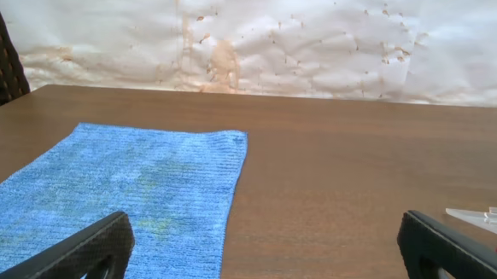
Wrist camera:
**Question:** Lateral offset direction of the blue cloth at column 159, row 175 relative to the TCP: left or right?
**Answer:** left

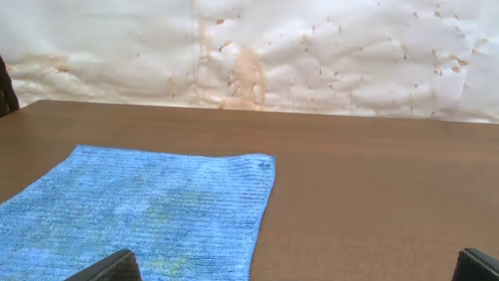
**Question:** Lateral offset direction of the blue cloth at column 171, row 206 relative to the TCP: left or right?
**Answer:** left

